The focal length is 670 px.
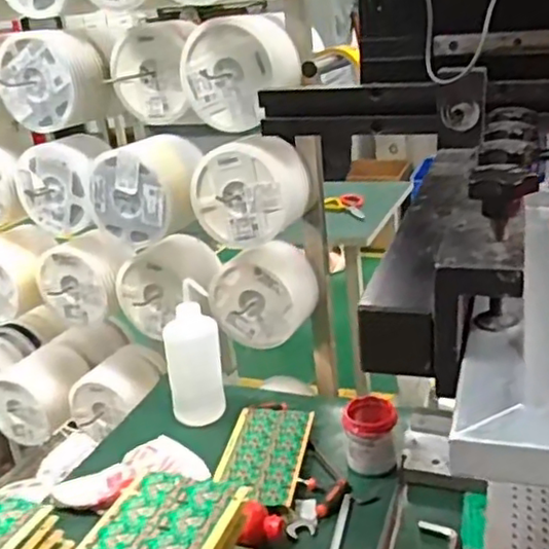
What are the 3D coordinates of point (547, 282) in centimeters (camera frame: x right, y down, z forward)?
(18.7, 0.5, 44.5)

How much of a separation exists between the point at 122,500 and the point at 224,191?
67.9cm

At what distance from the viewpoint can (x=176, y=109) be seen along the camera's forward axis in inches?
49.77

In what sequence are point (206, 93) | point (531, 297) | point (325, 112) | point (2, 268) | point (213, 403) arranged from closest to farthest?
point (531, 297) → point (325, 112) → point (213, 403) → point (206, 93) → point (2, 268)

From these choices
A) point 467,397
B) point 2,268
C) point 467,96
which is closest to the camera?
point 467,397

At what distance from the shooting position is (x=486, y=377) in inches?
12.03

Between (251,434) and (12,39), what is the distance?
86.7cm

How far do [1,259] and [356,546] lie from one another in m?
1.016

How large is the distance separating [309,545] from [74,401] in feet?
3.211

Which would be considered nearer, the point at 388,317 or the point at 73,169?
the point at 388,317

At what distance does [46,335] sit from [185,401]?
1.002 metres

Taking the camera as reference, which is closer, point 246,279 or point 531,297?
point 531,297

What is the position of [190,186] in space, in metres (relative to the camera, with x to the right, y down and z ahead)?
(-0.146, -0.154, 1.178)

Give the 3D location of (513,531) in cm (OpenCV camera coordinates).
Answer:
(16.5, 17.7, 45.2)

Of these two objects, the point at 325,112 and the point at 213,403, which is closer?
the point at 325,112

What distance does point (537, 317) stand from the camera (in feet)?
1.310

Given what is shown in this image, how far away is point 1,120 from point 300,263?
65.1 centimetres

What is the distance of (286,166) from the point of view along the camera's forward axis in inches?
44.59

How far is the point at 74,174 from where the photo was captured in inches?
50.66

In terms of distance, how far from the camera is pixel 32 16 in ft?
4.212

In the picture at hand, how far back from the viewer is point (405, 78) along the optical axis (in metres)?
0.678

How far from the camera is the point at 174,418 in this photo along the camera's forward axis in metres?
0.942

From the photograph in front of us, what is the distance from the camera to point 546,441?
26.5 cm
